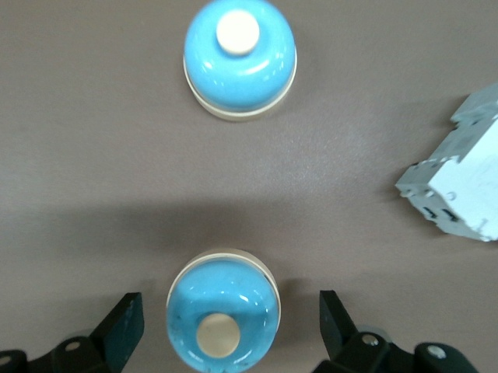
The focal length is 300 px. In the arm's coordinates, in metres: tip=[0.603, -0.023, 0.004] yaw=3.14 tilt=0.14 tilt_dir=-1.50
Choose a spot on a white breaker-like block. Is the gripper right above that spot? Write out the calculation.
White breaker-like block: pixel (452, 186)
Going straight down, the gripper lands at: (230, 297)
Gap right in the image ≈ 0.107 m
Gap up in the image ≈ 0.058 m
Image right, in the arm's axes = (cos(yaw), sin(yaw)) = (cos(3.14), sin(3.14)) = (-1.000, 0.002)
Image up, in the arm's axes = (-sin(yaw), cos(yaw)) = (-0.002, -1.000)
Move = gap right × image right + gap up × image up = 0.107 × (-1.000, 0.002) + 0.058 × (-0.002, -1.000) = (-0.107, -0.058) m
New position = tip + move = (0.603, -0.023) + (-0.107, -0.058) = (0.496, -0.081) m
Length of the move = √((-0.107)² + (-0.058)²) = 0.122 m
Lined up (within 0.02 m)? 0.122 ≥ 0.02, so no
